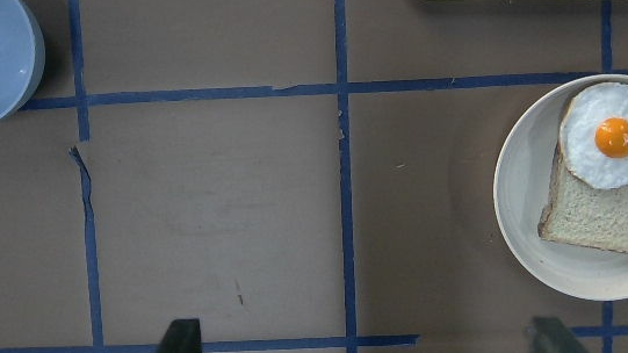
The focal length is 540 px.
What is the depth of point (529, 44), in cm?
48.4
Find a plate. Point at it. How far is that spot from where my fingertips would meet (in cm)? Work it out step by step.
Where the fingertips would meet: pixel (360, 331), depth ≈ 16.0 cm
Plate: pixel (587, 273), depth ≈ 48.9 cm
Ahead = object depth - fingertip depth = 48.9 - 16.0 = 32.9 cm
Right of the fingertips ≈ 23.2 cm
Down from the fingertips ≈ 6.7 cm
Distance = √(ahead² + right² + down²) = √(32.9² + 23.2² + 6.7²) = 40.8 cm
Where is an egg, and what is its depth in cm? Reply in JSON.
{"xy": [613, 134], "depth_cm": 45.6}
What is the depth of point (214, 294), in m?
0.505
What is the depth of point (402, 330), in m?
0.505
